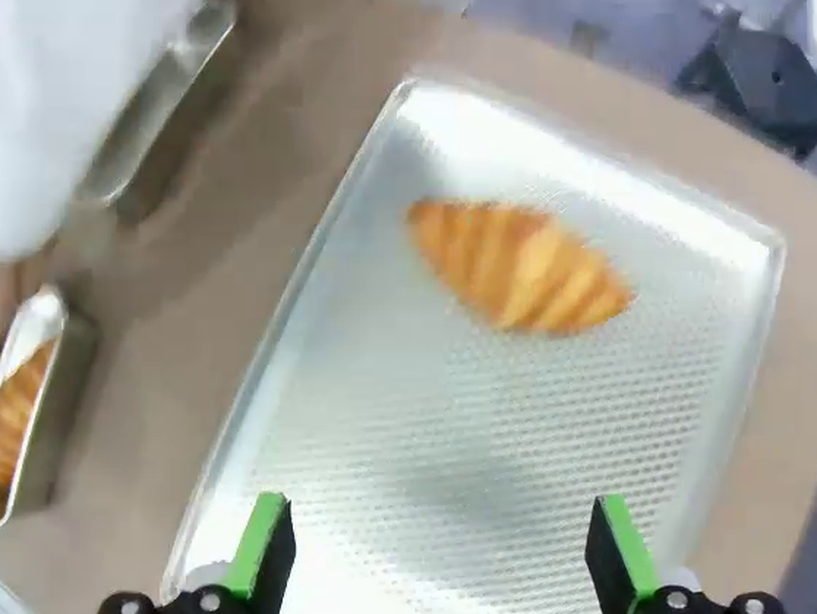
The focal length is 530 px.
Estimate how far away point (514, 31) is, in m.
0.37
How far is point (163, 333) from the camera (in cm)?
35.1
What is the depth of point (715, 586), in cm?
30.6
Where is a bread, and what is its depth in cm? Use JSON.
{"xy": [510, 261], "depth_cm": 29.5}
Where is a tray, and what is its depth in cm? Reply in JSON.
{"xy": [441, 450], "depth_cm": 32.9}
